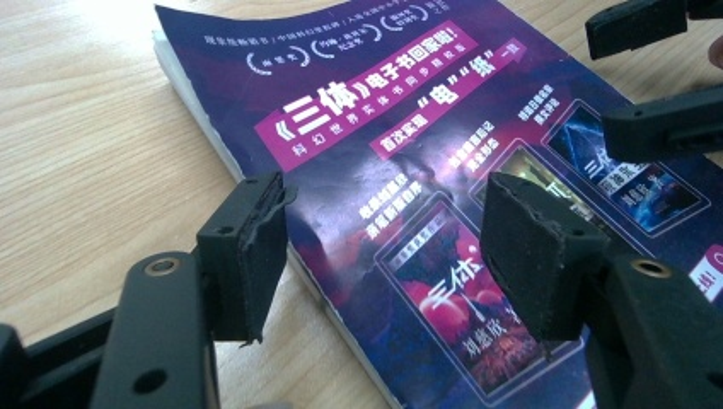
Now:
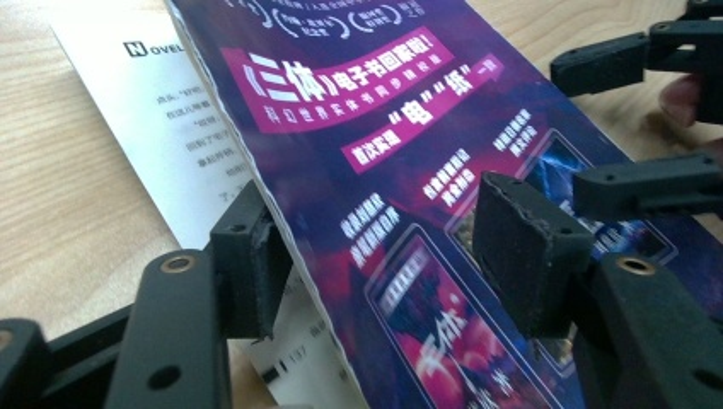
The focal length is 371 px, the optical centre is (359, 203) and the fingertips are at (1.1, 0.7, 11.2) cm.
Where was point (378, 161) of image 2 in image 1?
[405, 144]
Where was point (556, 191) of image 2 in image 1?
[582, 153]
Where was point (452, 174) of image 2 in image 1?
[477, 144]
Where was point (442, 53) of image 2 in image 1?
[466, 42]
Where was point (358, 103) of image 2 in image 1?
[389, 97]
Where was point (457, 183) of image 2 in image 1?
[482, 151]
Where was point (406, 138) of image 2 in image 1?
[434, 118]
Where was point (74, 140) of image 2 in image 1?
[173, 134]
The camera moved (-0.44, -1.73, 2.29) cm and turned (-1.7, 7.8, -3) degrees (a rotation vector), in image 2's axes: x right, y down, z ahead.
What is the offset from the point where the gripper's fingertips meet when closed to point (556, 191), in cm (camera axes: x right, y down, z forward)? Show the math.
Match in image 1: (582, 153)
Lens distortion: small
With the camera's turn undone = (582, 153) rotated by (1.7, -7.8, 3) degrees = (521, 155)
Shift in y = 155 - 191 = -36 px
Pixels from centre = 155 - 203 = -48 px
Depth = (focal length · move down - pixels from centre · move ahead) / shift = (371 · (-1.73) - (-48) · 2.29) / (-36) = (-641.83 - (-109.92)) / (-36) = -531.91 / (-36) = 14.8 cm
Right of the camera = (x - centre x) · depth / focal length = (556 - 359) · 14.8 / 371 = 7.9 cm
Down from the camera = (y - centre y) · depth / focal length = (191 - 203) · 14.8 / 371 = -0.5 cm
Offset = (right, down, depth) - fingertips = (7.9, -0.5, 14.8) - (1.1, 0.7, 11.2) = (6.8, -1.2, 3.6) cm
Between the fingers? no
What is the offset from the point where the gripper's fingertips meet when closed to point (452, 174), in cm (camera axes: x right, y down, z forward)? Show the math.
Match in image 1: (477, 144)
Lens distortion: small
With the camera's turn undone = (477, 144) rotated by (1.7, -7.8, 3) degrees = (427, 140)
Shift in y = 140 - 174 = -34 px
Pixels from centre = 140 - 203 = -63 px
Depth = (focal length · move down - pixels from centre · move ahead) / shift = (371 · (-1.73) - (-63) · 2.29) / (-34) = (-641.83 - (-144.27)) / (-34) = -497.56 / (-34) = 14.6 cm
Right of the camera = (x - centre x) · depth / focal length = (452 - 359) · 14.6 / 371 = 3.7 cm
Down from the camera = (y - centre y) · depth / focal length = (174 - 203) · 14.6 / 371 = -1.1 cm
Offset = (right, down, depth) - fingertips = (3.7, -1.1, 14.6) - (1.1, 0.7, 11.2) = (2.6, -1.8, 3.4) cm
Between the fingers? no
